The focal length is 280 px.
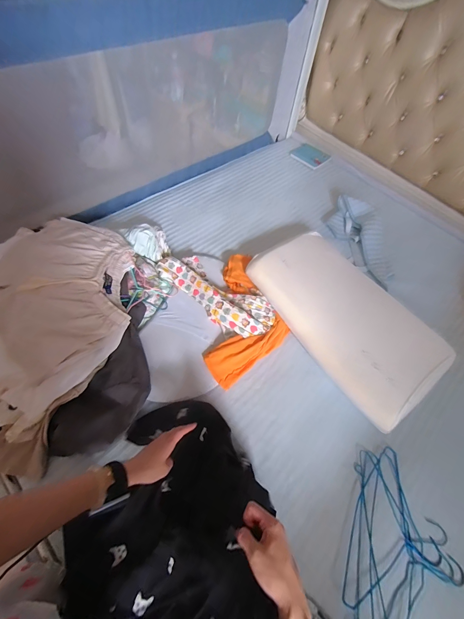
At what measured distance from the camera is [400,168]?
1355 millimetres

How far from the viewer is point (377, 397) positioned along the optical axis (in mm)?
838

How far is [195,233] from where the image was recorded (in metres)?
1.192

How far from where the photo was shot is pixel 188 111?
64.40 inches

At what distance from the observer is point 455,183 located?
122.2cm

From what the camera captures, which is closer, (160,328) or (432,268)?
(160,328)

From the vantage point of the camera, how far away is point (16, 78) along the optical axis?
1.274m

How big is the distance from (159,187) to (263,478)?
1164 millimetres

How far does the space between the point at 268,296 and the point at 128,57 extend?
1560 millimetres

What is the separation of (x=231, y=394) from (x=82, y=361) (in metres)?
0.419

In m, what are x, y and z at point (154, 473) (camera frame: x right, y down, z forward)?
(-0.142, 0.301, 0.521)

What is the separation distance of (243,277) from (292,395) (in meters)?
0.424

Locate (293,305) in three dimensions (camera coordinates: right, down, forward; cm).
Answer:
(20.6, -1.2, 94.5)

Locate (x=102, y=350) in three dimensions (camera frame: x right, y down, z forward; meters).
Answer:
(-0.346, 0.109, 0.755)

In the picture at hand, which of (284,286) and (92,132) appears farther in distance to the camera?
(92,132)

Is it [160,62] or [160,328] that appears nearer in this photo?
[160,328]

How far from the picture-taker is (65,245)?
34.20 inches

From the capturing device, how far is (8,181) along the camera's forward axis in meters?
1.421

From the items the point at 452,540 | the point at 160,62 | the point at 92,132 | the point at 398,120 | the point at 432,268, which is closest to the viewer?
the point at 452,540

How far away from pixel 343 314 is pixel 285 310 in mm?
185

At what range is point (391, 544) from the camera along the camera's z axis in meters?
0.696

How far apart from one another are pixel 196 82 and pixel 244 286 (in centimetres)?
147.4

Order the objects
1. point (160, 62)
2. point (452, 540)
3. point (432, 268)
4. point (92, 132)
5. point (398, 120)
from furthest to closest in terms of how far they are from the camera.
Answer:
point (92, 132) → point (160, 62) → point (398, 120) → point (432, 268) → point (452, 540)
